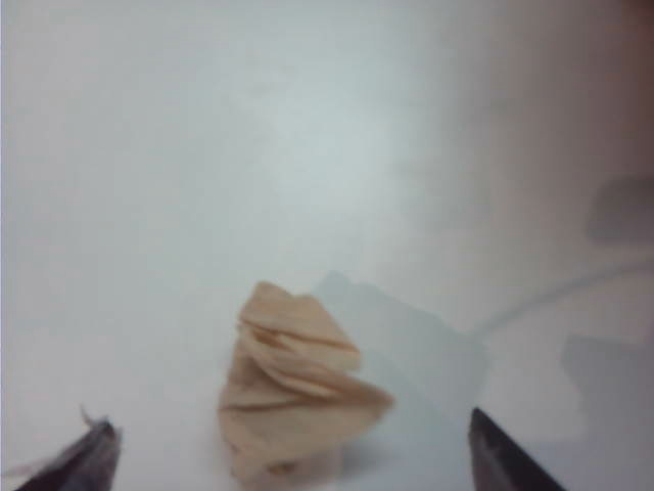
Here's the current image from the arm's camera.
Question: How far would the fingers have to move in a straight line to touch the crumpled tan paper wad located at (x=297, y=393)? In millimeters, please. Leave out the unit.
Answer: 36

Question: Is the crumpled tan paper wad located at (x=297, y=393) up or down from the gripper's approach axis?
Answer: down

